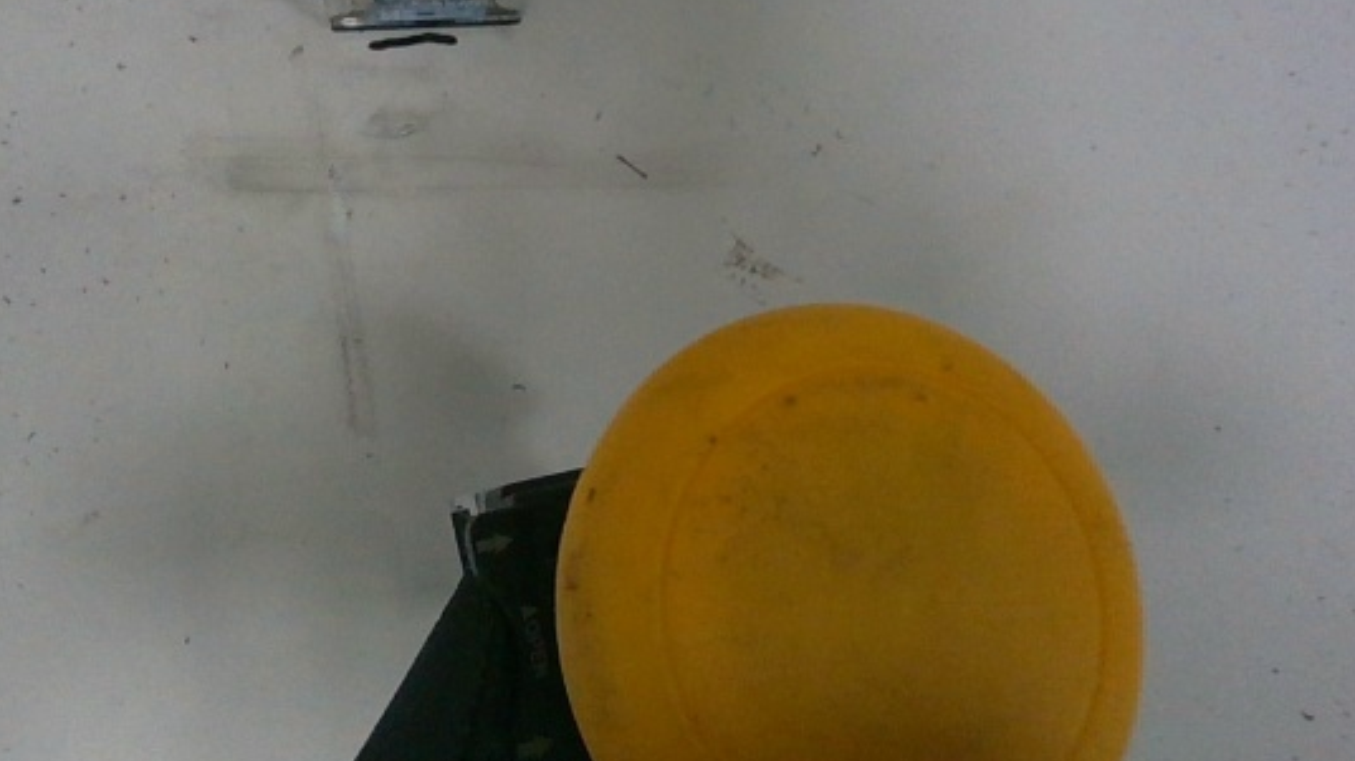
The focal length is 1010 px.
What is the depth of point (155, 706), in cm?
15.0
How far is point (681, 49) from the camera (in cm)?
17.8
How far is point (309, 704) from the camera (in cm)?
15.1
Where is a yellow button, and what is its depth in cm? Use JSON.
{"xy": [850, 597], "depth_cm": 6.4}
